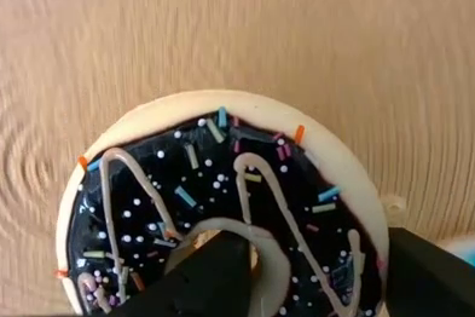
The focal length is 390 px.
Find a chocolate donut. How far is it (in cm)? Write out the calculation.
Pixel: (209, 171)
Opposite edges: (80, 166), (381, 294)
Size in pixels = sqrt((381 - 80)**2 + (294 - 166)**2) = 327 px
Real size ~ 7.1 cm
Distance from the camera = focal length * real size / size in pixels = 390 * 7.1 / 327 = 8.5 cm
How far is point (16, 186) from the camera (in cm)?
14.0
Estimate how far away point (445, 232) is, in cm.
14.4
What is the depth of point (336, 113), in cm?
13.3
